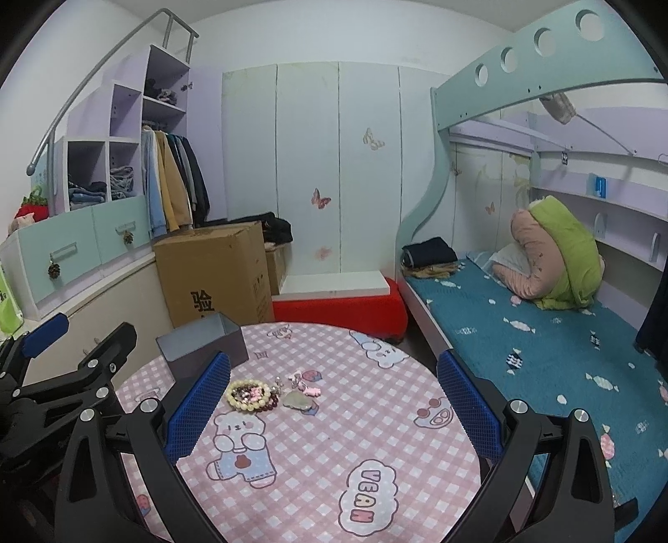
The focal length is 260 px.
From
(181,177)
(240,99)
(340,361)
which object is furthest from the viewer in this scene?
(240,99)

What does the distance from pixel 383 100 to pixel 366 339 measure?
155.9 cm

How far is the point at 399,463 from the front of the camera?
9.24 inches

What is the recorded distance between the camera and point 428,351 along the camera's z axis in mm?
1438

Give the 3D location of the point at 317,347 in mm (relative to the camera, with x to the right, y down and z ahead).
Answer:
(-32, 124, 462)

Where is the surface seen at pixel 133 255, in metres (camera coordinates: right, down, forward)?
(-0.925, -0.114, 0.915)

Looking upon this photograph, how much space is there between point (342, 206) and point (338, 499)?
61.87 inches

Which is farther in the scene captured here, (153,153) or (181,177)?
(181,177)

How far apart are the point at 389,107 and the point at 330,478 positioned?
1787mm

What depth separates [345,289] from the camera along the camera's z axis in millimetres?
1480

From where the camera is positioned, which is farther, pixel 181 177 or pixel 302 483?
pixel 181 177

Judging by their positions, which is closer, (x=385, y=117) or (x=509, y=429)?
(x=509, y=429)

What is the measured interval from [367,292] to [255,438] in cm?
123.6

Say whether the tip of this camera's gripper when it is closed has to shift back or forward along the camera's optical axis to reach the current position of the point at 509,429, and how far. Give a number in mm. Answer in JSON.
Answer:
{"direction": "back", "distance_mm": 72}

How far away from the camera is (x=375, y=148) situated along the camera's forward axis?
1.469 metres

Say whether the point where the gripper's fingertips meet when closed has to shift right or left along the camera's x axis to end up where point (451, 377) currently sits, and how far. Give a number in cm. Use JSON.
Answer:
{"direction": "right", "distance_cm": 4.7}

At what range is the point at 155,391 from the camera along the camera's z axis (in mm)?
333

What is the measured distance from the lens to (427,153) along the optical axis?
1.478m

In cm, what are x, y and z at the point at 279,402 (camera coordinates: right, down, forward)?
(-8.1, 17.7, 34.0)

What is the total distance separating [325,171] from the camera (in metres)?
1.518

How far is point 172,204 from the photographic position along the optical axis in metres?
1.062

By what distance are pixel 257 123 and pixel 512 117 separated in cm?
185.6

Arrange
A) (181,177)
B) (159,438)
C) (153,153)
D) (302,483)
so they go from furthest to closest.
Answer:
1. (181,177)
2. (153,153)
3. (302,483)
4. (159,438)

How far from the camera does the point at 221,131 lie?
4.366 ft

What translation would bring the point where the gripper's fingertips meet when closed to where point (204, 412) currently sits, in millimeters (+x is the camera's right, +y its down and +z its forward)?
(-51, 15, -49)

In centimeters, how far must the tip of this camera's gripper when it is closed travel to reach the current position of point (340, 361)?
31.2

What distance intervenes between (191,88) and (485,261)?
2331mm
